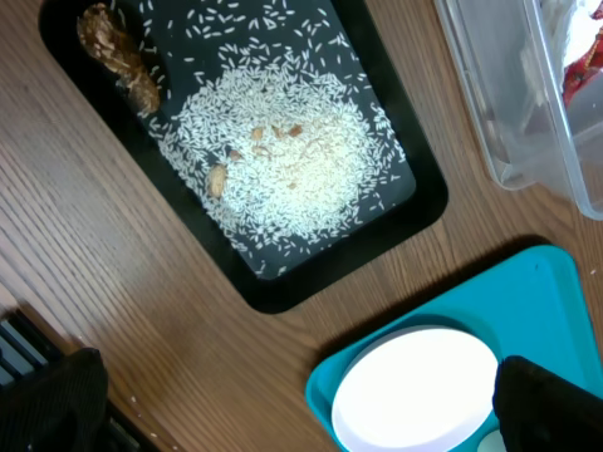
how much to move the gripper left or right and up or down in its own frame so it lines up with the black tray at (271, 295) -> Left by 2.8 centimeters; down by 14.7 centimeters
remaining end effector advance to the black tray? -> 23.5 centimeters
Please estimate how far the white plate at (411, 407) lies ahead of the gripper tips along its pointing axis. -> 25.1 centimeters
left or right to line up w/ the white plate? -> Right
